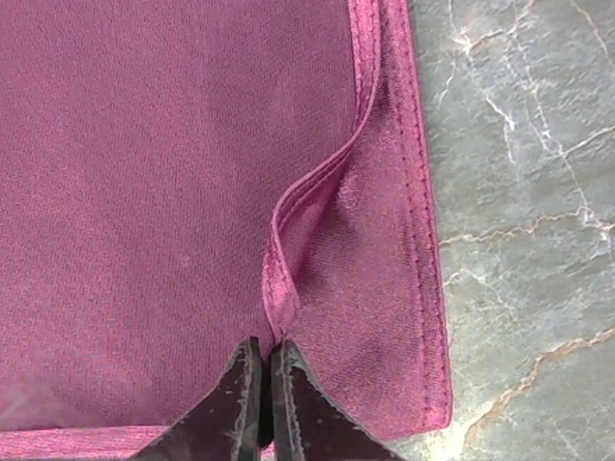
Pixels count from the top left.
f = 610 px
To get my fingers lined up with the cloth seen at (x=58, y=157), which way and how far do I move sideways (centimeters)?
5.9 left
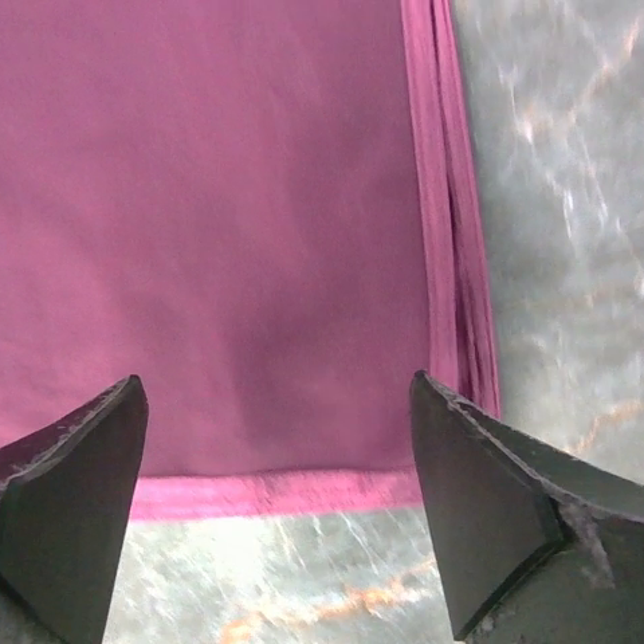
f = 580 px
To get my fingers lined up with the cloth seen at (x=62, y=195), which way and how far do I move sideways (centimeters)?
7.2 left
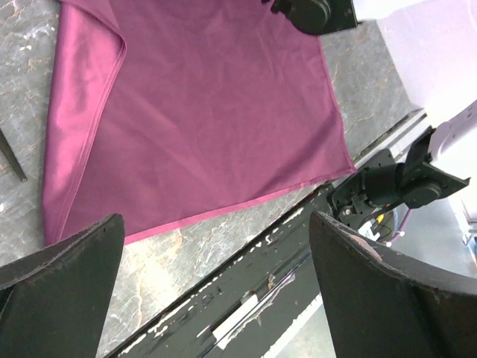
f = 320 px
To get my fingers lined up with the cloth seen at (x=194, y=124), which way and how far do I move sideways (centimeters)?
2.5 left
